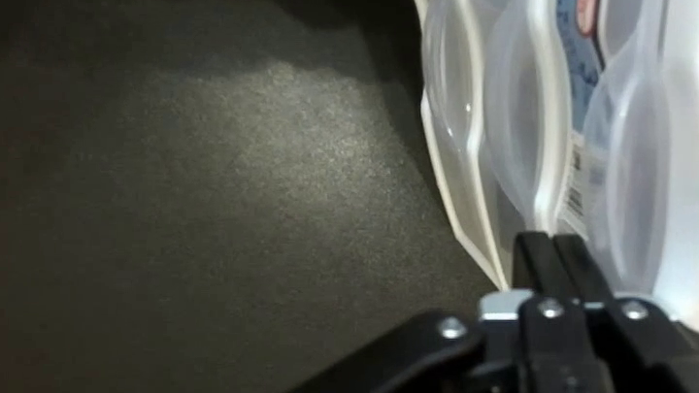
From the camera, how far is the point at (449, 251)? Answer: It's roughly 32 cm from the lens.
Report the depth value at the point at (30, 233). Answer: Its depth is about 28 cm.
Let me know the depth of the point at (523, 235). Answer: 16 cm.
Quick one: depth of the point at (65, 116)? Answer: That's 27 cm.
